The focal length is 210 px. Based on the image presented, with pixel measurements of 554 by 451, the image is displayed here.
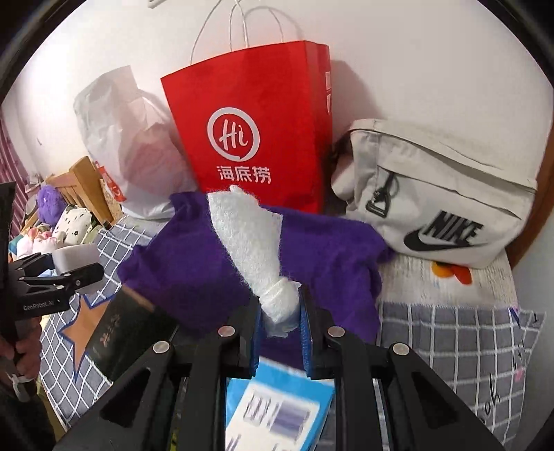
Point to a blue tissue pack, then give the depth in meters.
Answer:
[277,413], 0.129 meters

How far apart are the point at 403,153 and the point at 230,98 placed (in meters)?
0.225

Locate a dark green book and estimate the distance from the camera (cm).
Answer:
(128,330), 18.4 cm

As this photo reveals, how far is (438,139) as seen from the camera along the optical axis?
19.1cm

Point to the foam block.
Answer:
(74, 258)

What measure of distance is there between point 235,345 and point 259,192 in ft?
0.911

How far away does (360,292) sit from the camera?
0.741 feet

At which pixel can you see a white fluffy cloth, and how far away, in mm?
[249, 239], 106 mm

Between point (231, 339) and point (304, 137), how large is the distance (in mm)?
237

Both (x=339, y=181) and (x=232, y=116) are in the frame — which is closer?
(x=232, y=116)

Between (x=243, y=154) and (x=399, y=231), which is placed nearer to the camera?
(x=399, y=231)

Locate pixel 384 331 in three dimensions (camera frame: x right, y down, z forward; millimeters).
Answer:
(122, 113, 214)

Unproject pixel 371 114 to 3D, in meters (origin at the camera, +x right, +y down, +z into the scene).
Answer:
(0.147, -0.200, 0.286)

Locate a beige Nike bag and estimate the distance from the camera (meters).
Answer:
(443, 201), 0.206 meters

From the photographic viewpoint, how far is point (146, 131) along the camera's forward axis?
11.83 inches

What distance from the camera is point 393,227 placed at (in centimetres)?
26.1

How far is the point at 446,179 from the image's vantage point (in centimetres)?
19.7

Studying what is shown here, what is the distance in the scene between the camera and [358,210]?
0.287 metres

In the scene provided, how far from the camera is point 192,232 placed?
1.159 ft

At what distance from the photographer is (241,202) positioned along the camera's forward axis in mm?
108

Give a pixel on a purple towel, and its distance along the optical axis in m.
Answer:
(194, 264), 0.312 m

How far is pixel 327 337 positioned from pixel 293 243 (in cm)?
24.7

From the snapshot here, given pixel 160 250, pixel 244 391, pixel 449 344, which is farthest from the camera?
pixel 160 250
